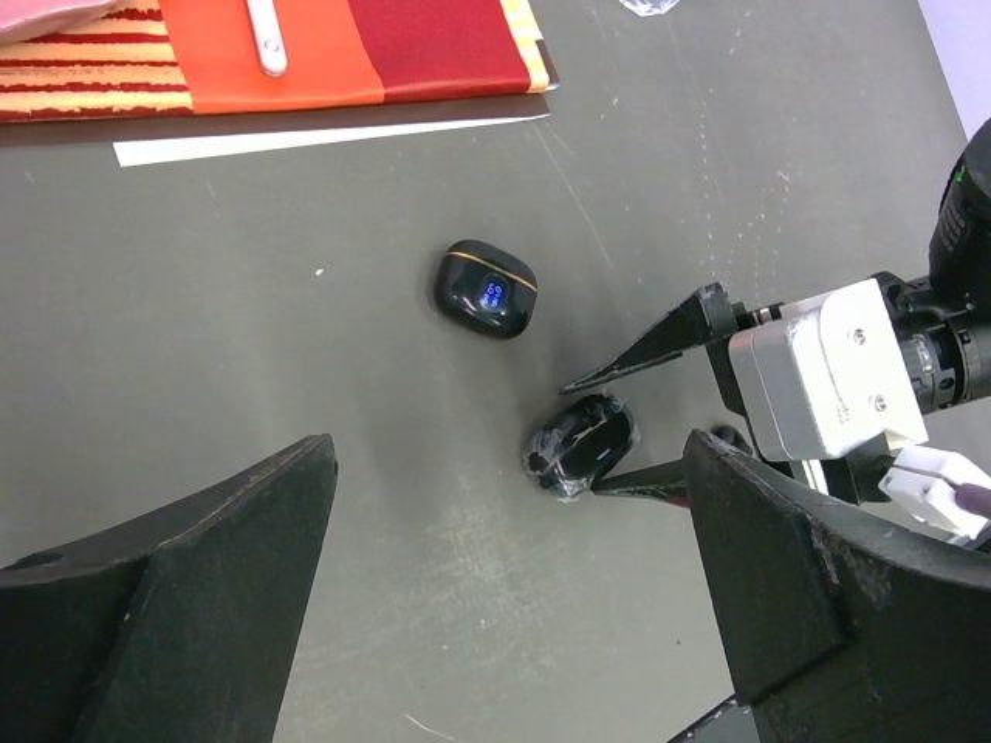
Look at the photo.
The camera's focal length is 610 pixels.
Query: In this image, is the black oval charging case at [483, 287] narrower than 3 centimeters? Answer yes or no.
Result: no
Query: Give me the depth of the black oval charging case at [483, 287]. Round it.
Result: 30 centimeters
